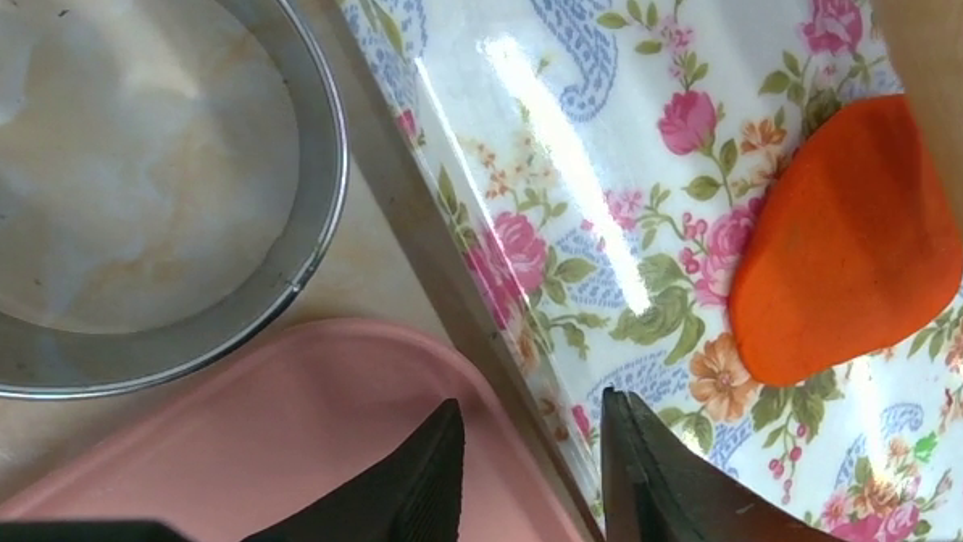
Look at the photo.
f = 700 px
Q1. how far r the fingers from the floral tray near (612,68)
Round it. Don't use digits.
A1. three inches

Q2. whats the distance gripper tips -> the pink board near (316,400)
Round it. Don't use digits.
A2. two inches

